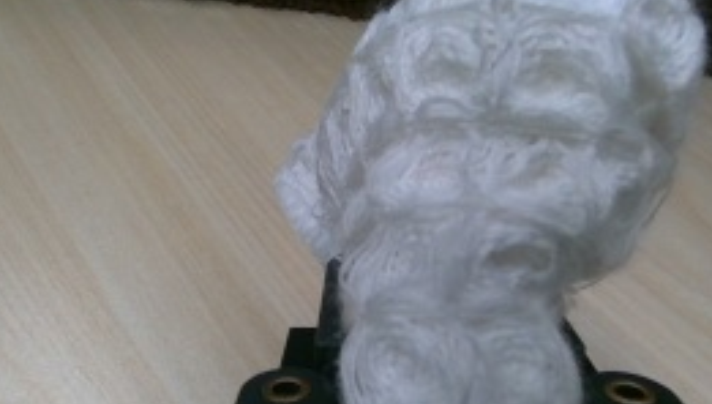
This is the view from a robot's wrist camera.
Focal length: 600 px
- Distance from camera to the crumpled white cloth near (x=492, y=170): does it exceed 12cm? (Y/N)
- N
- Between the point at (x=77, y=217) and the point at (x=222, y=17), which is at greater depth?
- the point at (x=222, y=17)
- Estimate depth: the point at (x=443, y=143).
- around 7cm
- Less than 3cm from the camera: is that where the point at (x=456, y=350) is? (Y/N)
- N
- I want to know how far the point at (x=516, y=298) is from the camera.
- around 7cm
